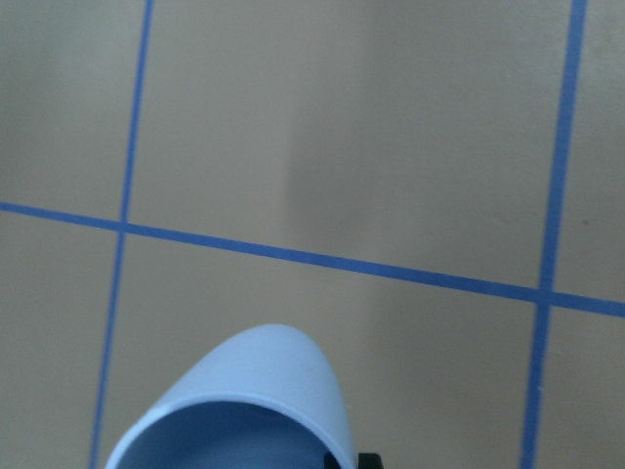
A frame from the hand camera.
Compute the depth of pixel [367, 310] in camera coordinates.
Options: 37.0 centimeters | 128.2 centimeters | 238.5 centimeters | 68.9 centimeters
37.0 centimeters
In this picture, how far from the camera is pixel [55, 365]?
Options: 101.9 centimeters | 48.5 centimeters
48.5 centimeters
Which is more close to camera, pixel [57, 275] or pixel [476, 242]?
Options: pixel [57, 275] | pixel [476, 242]
pixel [476, 242]
Please tell me the depth of pixel [416, 39] as seen from the camera.
Options: 65.7 centimeters | 37.0 centimeters
37.0 centimeters
How far is pixel [57, 275] to pixel [55, 365]?
Options: 9.8 centimeters | 5.2 centimeters | 18.4 centimeters
9.8 centimeters
Estimate depth: pixel [317, 199].
Options: 18.7 centimeters | 39.1 centimeters
39.1 centimeters
Given 20 centimeters, is pixel [265, 302] nearer the camera than that?
Options: Yes | No
No
How distant is pixel [476, 242] from pixel [416, 39]?
Options: 17.3 centimeters | 10.5 centimeters | 6.4 centimeters | 28.4 centimeters
17.3 centimeters
